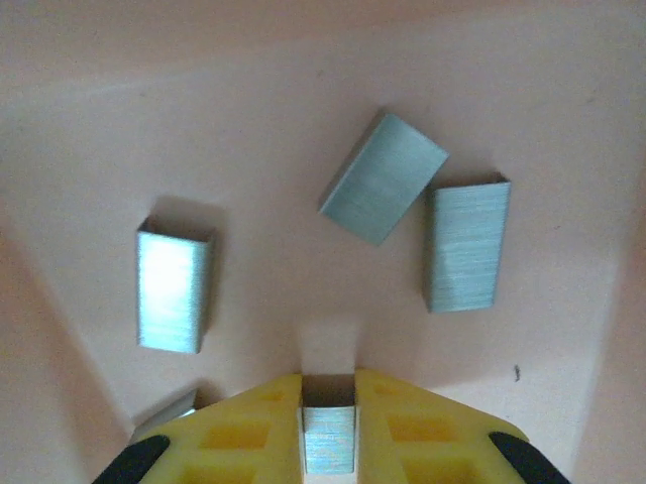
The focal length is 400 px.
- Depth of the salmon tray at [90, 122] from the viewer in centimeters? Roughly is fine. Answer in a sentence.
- The camera is 6 centimeters from the salmon tray at [90, 122].
